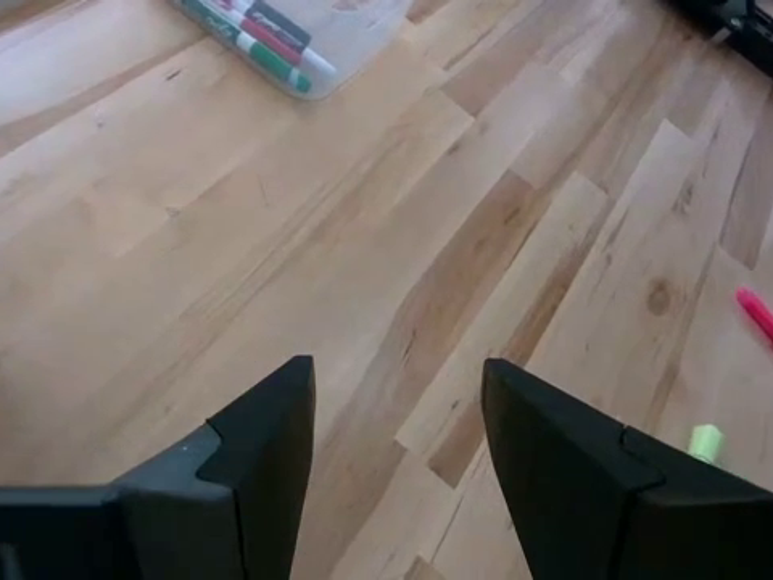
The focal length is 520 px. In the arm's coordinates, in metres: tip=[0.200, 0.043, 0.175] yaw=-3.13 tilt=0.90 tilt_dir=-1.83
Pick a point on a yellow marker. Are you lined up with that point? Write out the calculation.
Yellow marker: pixel (706, 437)
Where the gripper would land, going straight down: (265, 501)
Error right in the image: about 0.282 m
Error up in the image: about 0.048 m
Image right, in the arm's axes = (cos(yaw), sin(yaw)) = (cos(-3.13), sin(-3.13)) = (-1.000, -0.012)
Image up, in the arm's axes = (-sin(yaw), cos(yaw)) = (0.012, -1.000)
Move = error right * image right + error up * image up = 0.282 * (-1.000, -0.012) + 0.048 * (0.012, -1.000) = (-0.281, -0.051) m
Goal = tip + move = (0.200, 0.043) + (-0.281, -0.051) = (-0.081, -0.008) m
Distance to move = sqrt((-0.281)^2 + (-0.051)^2) = 0.286 m
Lined up (within 0.02 m)? 0.286 >= 0.02, so no
